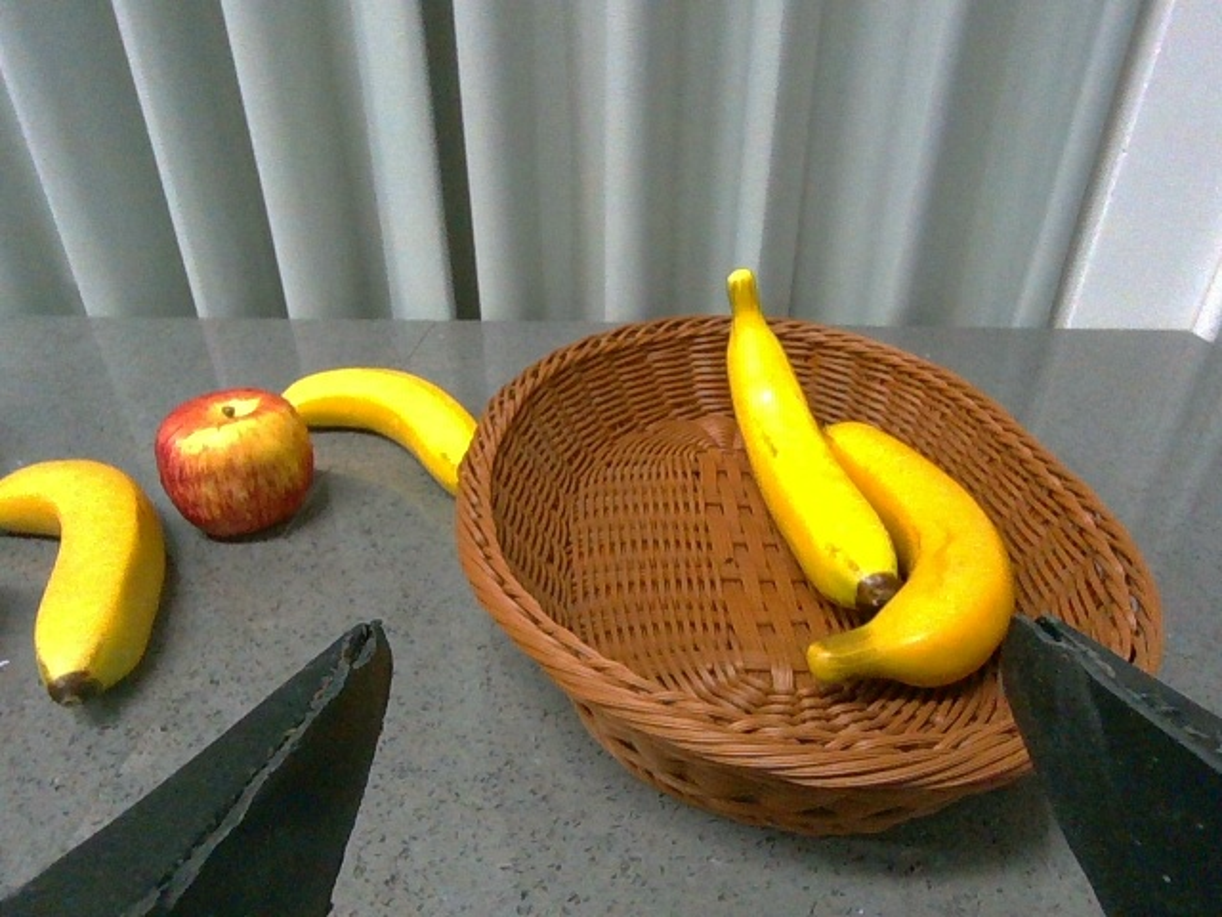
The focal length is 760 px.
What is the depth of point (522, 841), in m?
0.244
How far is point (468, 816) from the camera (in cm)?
25.1
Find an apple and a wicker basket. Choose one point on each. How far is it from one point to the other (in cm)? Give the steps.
Apple: pixel (235, 449), depth ≈ 35.7 cm
Wicker basket: pixel (621, 549), depth ≈ 35.3 cm
Offset in the image plane ≈ 18.8 cm
Depth offset = 35.7 − 35.3 = 0.4 cm
Total distance = √(offset in the image plane² + depth offset²) = √(18.8² + 0.4²) = 18.8 cm
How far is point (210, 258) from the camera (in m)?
0.655
